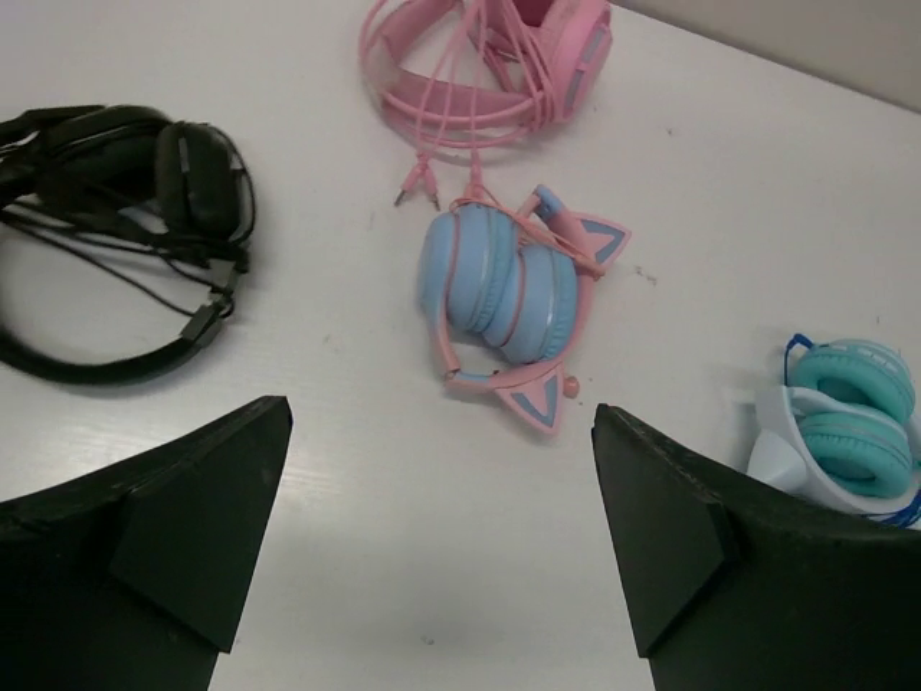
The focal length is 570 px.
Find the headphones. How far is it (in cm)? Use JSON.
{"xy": [510, 281], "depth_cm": 37.6}
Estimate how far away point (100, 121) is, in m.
0.33
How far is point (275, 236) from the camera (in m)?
0.41
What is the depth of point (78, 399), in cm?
34.9
